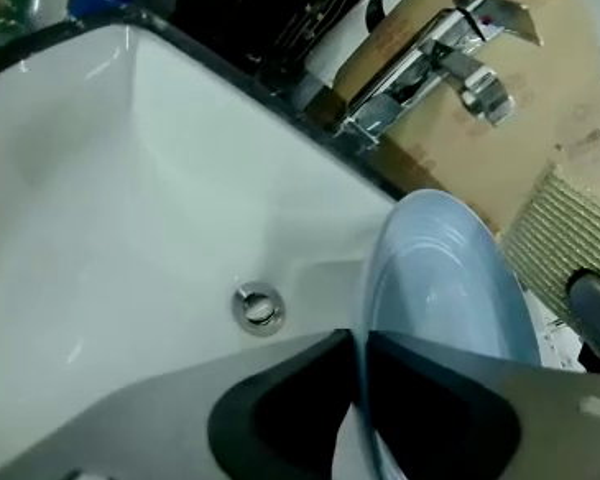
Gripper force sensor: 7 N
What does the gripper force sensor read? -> 7 N
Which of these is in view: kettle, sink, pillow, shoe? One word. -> Sink
How far away does the metal drain located at [257, 308] sit from the point where this was shot? Round it. Use a full sentence. -> The metal drain located at [257, 308] is at a depth of 27 cm.
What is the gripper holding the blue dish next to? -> A white sink
What's the camera depth reading for pixel [196, 286]? Round it. Use a full sentence. -> Pixel [196, 286] appears at a camera distance of 24 cm.
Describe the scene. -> A gripper with black fingertips holds a light blue dish by its rim, beside a white sink with a metal drain. A shiny metal faucet lies against brown cardboard near the top, and a ribbed, yellowish-beige object is at the right.
